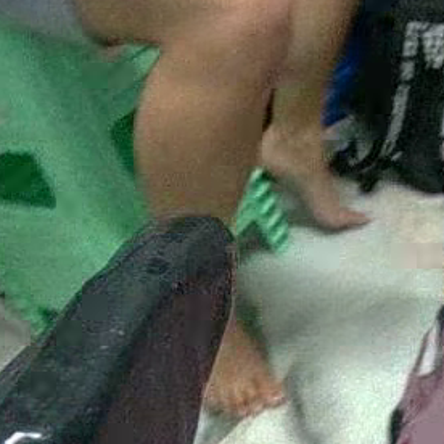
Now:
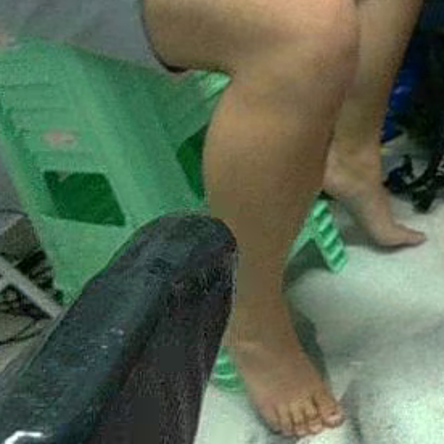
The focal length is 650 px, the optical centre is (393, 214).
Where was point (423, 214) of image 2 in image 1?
[368, 195]
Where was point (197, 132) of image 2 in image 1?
[131, 110]
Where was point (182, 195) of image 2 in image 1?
[117, 175]
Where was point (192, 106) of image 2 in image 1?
[126, 85]
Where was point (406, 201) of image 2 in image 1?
[350, 183]
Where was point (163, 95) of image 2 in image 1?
[95, 72]
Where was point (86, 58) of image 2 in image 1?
[9, 32]
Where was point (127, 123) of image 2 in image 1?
[56, 100]
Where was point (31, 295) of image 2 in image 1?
out of view
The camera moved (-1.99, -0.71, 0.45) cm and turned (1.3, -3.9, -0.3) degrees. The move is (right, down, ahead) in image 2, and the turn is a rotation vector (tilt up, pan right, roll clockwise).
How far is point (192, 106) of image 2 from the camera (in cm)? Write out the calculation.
In image 1: (126, 85)
Lens distortion: small
Corrected for the turn = (126, 85) rotated by (-1.3, 3.9, 0.3) degrees = (178, 102)
Parallax in x = 178 − 192 = -14 px
Pixels from centre = 178 − 393 = -215 px
Depth = (focal length × move right − pixels from centre × move ahead) / parallax = (650 × (-1.99) − (-215) × 0.45) / (-14) = (-1293.5 − (-96.75)) / (-14) = -1196.75 / (-14) = 85.5 cm
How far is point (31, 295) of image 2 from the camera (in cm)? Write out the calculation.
In image 1: out of view, so can't triangulate
Estimated depth ≈ 101.4 cm
